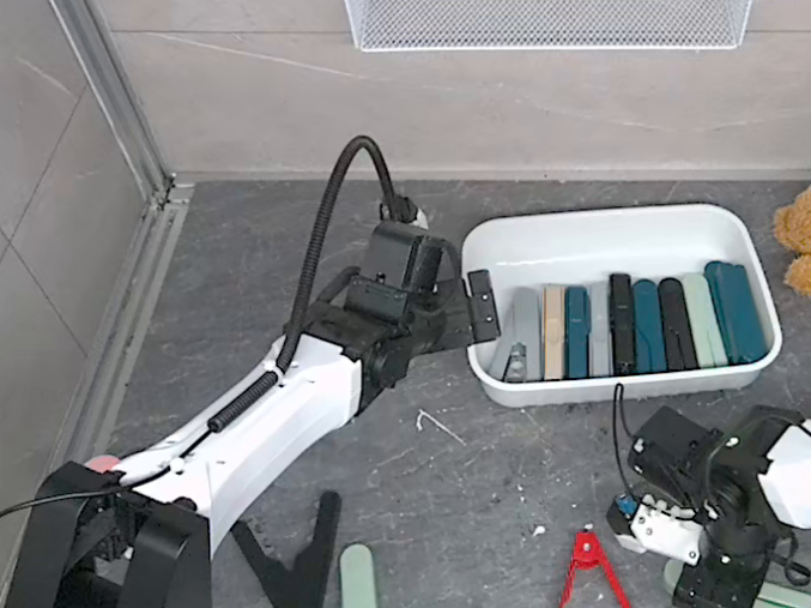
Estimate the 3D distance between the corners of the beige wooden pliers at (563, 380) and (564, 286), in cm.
12.1
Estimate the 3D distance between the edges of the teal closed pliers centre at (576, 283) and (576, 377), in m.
0.12
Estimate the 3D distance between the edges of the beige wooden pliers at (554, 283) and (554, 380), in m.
0.12
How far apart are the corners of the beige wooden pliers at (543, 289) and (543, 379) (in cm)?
11.3
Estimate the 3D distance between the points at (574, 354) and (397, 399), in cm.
21.2
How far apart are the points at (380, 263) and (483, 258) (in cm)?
40.7
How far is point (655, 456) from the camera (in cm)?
73.3
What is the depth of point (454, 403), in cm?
100.7
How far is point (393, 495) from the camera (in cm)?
93.5
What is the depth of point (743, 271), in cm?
106.4
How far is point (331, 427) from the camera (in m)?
0.61
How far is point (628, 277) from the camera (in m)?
1.08
